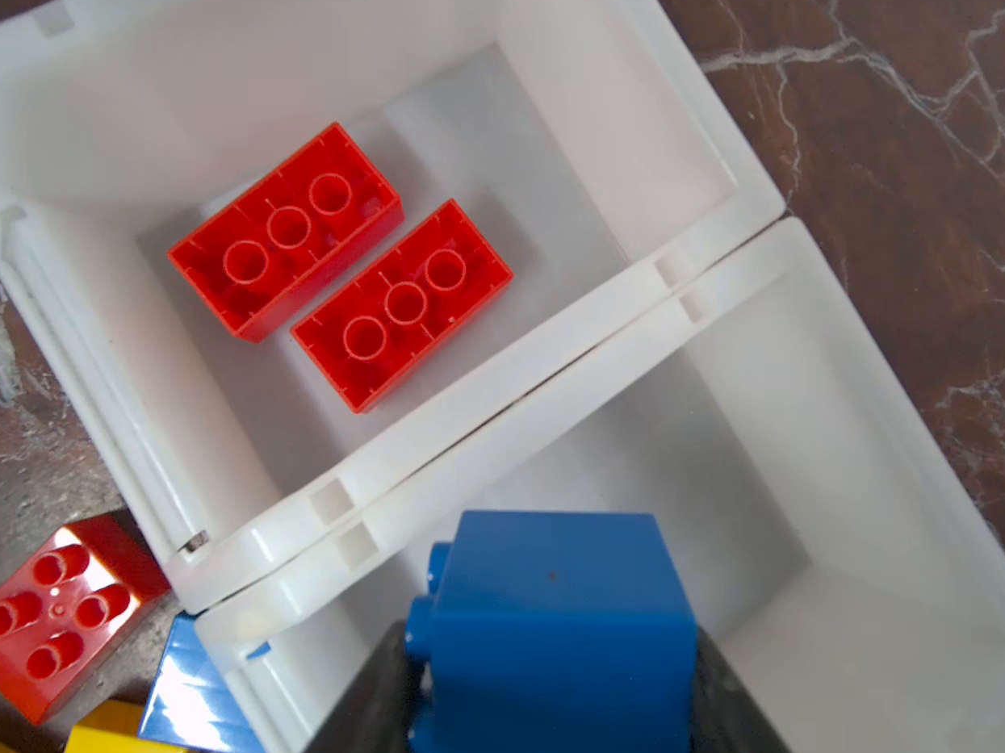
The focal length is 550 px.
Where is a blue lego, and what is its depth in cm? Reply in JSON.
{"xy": [563, 626], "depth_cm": 7.8}
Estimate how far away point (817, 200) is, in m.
0.229
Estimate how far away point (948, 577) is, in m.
0.140
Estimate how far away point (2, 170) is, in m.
0.133
